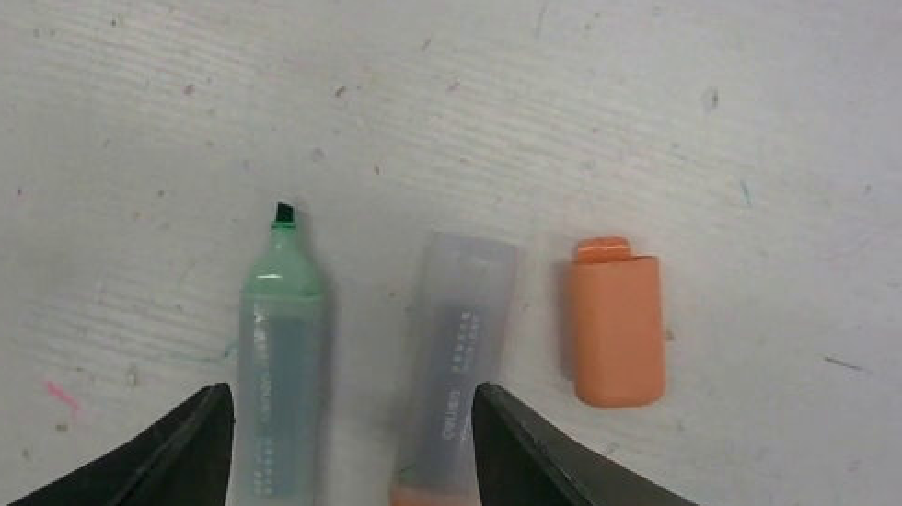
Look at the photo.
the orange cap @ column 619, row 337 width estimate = 0.02m
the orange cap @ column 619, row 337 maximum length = 0.05m
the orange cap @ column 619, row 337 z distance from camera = 0.19m
